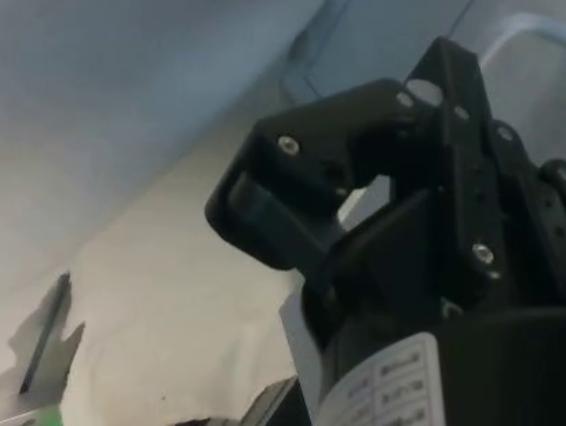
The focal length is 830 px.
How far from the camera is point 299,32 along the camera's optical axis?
567mm

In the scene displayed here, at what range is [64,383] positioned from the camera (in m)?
0.722

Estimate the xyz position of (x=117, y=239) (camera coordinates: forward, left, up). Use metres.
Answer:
(0.628, 0.122, -0.019)

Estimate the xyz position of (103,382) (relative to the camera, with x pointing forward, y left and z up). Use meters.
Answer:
(0.799, 0.166, -0.158)

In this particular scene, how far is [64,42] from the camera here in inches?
18.10

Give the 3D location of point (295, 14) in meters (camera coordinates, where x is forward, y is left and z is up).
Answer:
(0.530, -0.008, 0.126)

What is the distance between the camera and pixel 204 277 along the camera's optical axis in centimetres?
75.3

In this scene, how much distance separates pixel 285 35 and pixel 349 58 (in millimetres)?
44

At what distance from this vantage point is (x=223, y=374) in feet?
3.075

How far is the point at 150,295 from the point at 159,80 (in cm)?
26.1

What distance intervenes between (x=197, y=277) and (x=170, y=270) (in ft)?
0.139

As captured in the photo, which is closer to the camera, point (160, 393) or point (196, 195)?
point (196, 195)

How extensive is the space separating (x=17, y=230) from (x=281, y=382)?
2.012 feet

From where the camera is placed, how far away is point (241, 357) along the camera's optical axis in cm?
92.9

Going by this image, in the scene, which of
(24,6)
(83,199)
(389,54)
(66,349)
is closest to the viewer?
(24,6)

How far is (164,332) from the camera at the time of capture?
79.3cm

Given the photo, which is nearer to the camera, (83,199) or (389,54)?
(389,54)

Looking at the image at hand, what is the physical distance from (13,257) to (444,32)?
314 millimetres

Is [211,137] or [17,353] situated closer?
[211,137]

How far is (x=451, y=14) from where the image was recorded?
0.474m

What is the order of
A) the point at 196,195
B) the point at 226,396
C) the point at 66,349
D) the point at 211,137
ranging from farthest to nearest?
the point at 226,396, the point at 66,349, the point at 196,195, the point at 211,137

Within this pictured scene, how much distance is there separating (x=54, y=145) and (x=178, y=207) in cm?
14.5

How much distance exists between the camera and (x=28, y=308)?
2.025 feet
